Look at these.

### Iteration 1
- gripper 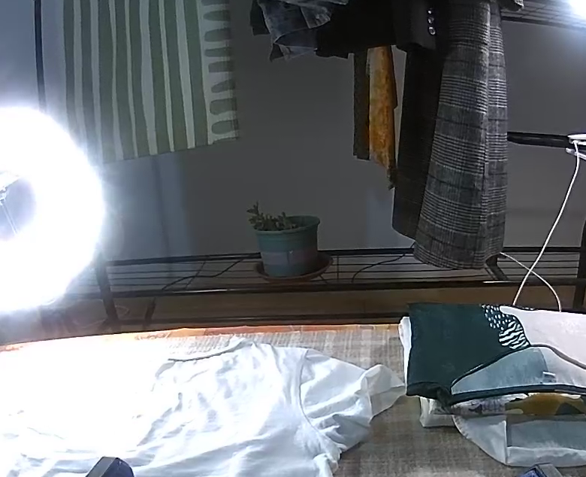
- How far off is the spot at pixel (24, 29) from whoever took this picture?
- approximately 1.26 metres

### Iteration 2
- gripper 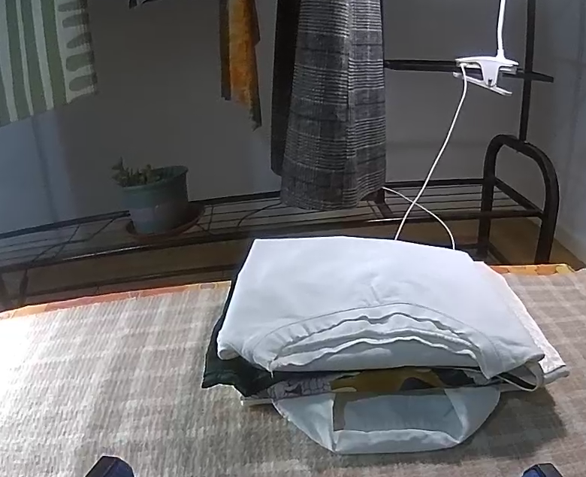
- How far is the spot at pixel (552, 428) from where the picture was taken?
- approximately 0.30 metres
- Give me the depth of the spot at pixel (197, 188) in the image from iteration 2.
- approximately 1.48 metres
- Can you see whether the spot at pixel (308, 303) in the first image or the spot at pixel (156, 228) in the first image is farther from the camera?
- the spot at pixel (156, 228) in the first image
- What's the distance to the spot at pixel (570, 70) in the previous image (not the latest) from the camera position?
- approximately 1.26 metres
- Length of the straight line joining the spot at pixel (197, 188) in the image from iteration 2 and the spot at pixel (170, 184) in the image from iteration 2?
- approximately 0.57 metres
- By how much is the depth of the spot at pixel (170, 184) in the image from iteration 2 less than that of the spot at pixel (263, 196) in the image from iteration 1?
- 0.64 metres
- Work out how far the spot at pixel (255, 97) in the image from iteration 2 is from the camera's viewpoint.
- approximately 0.82 metres
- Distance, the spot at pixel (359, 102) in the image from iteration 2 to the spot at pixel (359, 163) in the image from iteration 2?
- approximately 0.10 metres
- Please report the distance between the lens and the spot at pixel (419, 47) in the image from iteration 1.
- approximately 0.66 metres
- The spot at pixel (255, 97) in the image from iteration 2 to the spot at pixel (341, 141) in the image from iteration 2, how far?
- approximately 0.22 metres
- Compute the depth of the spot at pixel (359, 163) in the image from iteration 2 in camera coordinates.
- approximately 0.75 metres
